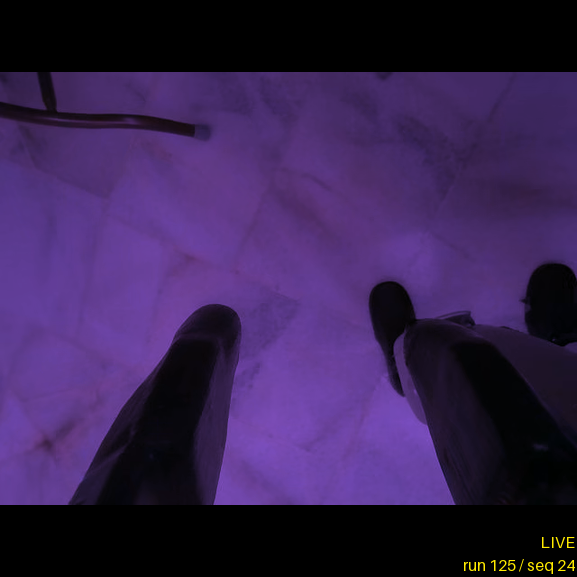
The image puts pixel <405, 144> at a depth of 623 mm.
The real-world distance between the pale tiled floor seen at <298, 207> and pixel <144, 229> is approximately 297 mm.
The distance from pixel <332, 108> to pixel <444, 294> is 374 mm.
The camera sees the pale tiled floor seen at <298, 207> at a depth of 649 mm.
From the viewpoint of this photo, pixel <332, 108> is 637 mm away.
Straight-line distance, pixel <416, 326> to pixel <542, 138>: 672 mm.
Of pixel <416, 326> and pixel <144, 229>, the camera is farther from pixel <144, 229>.
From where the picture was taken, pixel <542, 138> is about 595 mm away.
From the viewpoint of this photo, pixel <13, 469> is 780 mm away.
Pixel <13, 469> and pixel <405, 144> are 1017 mm apart.
